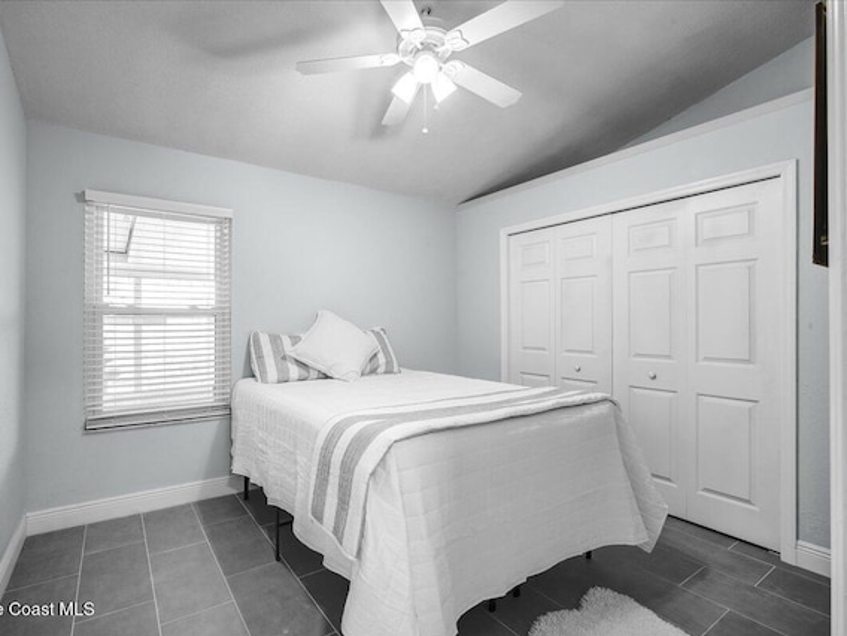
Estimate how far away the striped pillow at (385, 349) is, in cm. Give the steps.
Endpoints: (381, 327), (381, 374)
Physical size: about 36.0 cm
Size in the image = 374 - 327 = 47 px
Focal length: about 440 px
Depth = focal length * physical size / size in the image = 440 * 36.0 / 47 = 337.0 cm
